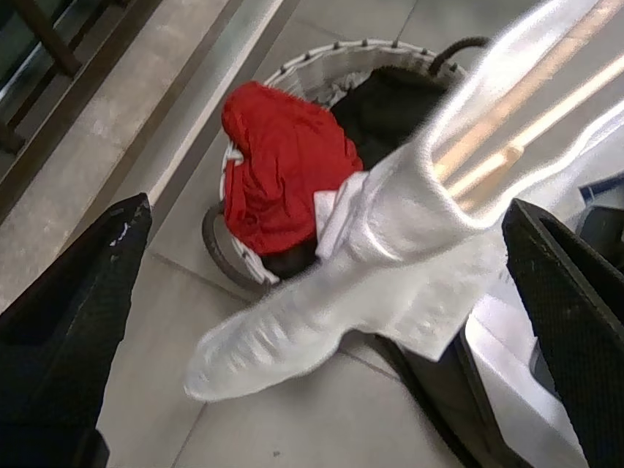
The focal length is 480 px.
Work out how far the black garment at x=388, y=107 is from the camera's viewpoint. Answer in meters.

0.638 m.

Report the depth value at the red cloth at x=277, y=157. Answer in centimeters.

56.3 cm.

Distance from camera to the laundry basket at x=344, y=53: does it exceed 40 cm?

Yes.

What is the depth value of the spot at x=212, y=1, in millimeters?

753 mm.

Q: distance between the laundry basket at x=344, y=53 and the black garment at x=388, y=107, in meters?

0.102 m.

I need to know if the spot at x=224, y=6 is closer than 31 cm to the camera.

No.

